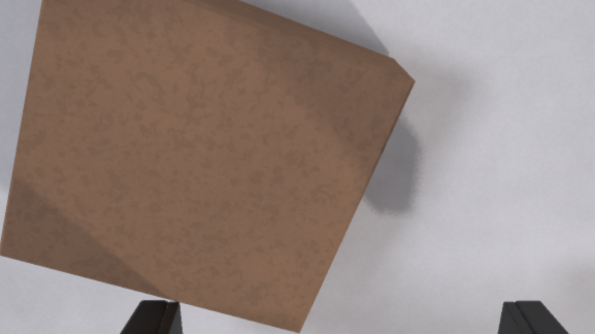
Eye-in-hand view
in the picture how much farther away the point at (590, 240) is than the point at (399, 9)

about 25 mm

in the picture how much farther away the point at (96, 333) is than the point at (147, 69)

about 50 mm

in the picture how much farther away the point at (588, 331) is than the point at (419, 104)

about 29 mm

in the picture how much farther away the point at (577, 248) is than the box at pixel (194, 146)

about 39 mm

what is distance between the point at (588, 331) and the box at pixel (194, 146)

about 127 mm

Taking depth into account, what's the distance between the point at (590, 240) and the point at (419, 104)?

about 63 mm

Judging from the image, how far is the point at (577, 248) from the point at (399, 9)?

about 82 mm

